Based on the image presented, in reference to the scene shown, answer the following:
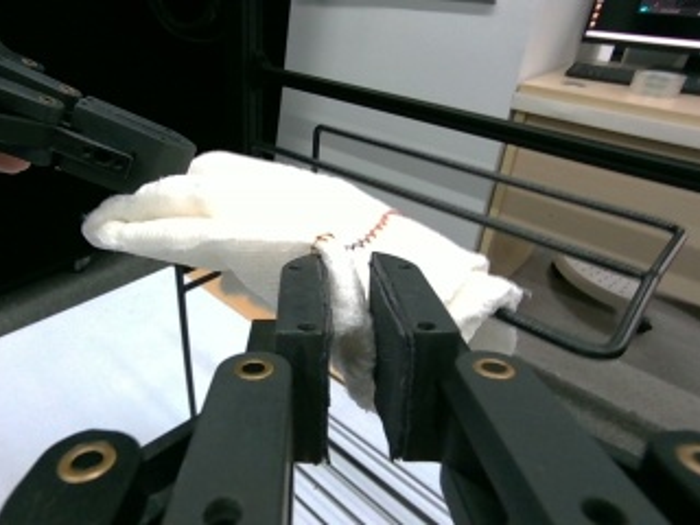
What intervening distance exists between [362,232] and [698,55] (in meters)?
1.580

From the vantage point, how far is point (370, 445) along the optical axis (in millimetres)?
408

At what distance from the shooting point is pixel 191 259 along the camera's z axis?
140 mm

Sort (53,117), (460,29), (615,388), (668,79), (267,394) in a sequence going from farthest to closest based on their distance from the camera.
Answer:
(615,388)
(460,29)
(668,79)
(53,117)
(267,394)

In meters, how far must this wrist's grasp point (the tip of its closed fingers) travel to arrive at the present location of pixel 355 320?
0.016

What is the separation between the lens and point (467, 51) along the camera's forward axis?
1.246 metres

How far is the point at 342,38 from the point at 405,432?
1.551 metres

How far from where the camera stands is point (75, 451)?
5.1 centimetres

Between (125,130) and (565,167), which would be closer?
(125,130)

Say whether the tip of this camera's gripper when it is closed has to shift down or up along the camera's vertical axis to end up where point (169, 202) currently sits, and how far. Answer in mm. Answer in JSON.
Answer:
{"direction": "up", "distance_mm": 28}

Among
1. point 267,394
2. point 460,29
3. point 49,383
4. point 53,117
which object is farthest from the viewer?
point 460,29

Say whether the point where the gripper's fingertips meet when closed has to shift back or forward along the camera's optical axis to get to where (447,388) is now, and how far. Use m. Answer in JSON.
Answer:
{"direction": "back", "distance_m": 0.040}

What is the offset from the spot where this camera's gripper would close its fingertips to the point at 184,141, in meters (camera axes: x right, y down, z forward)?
(-0.055, -0.051, 0.047)

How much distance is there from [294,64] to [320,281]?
65.55 inches

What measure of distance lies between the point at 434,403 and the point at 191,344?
0.451m

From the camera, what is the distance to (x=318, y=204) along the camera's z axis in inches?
5.37

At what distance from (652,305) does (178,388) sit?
1760mm

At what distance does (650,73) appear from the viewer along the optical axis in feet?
3.776

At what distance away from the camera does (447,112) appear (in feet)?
3.399

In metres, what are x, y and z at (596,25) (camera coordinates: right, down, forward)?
(0.694, -0.675, 1.415)

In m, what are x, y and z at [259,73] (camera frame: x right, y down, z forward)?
(-0.264, -0.546, 1.349)

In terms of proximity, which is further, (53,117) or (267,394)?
(53,117)

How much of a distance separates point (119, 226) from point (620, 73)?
145.3 centimetres

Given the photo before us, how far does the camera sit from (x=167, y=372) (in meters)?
0.449

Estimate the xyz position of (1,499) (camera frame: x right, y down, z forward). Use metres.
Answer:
(-0.257, 0.176, 0.324)

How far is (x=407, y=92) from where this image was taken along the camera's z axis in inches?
54.51

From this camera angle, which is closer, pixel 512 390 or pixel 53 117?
pixel 512 390
